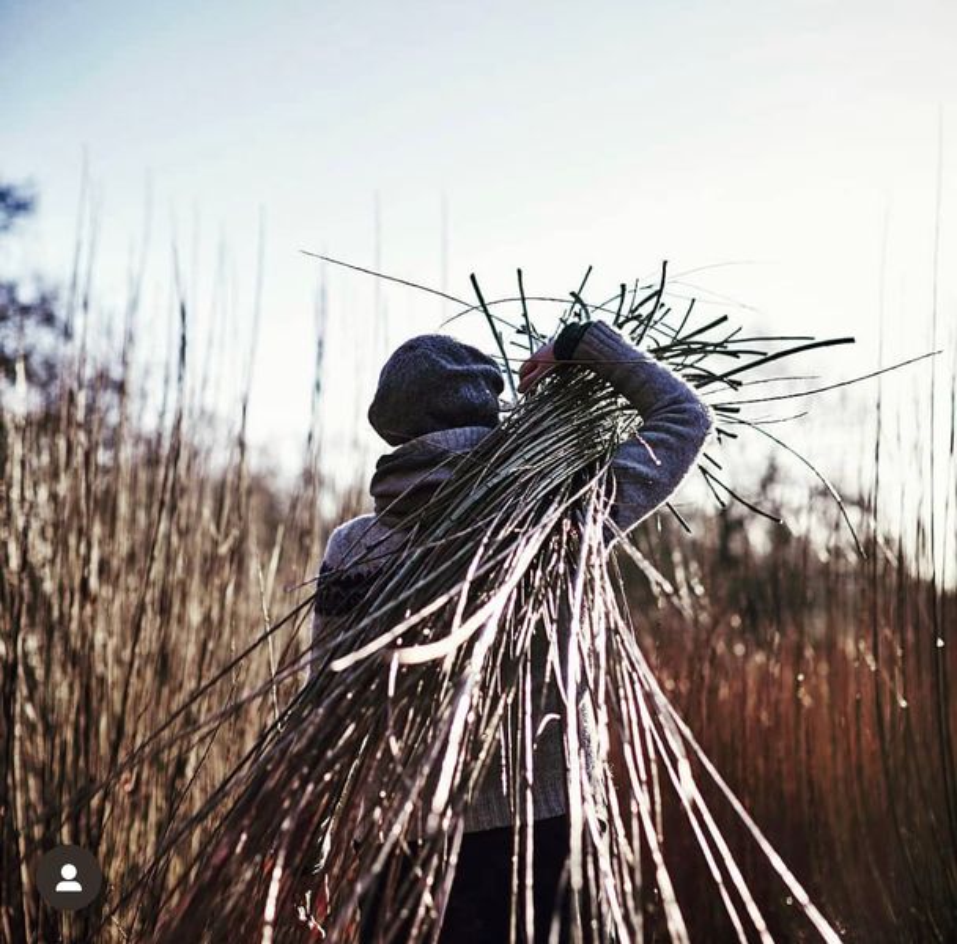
Let me know how far beyond the dark trousers at (493, 888) the surface at (54, 606) sits along the viewing direction.
A: 0.71 metres B: 0.29 metres C: 0.45 metres
-> A
Estimate how far from the lens the surface at (461, 542) is.
A: 2.47 metres B: 1.31 metres
-> A
Please compare the knitted sweater and the bundle of willow branches at (479, 693) and say which is nearer to the camera.
A: the knitted sweater B: the bundle of willow branches
-> B
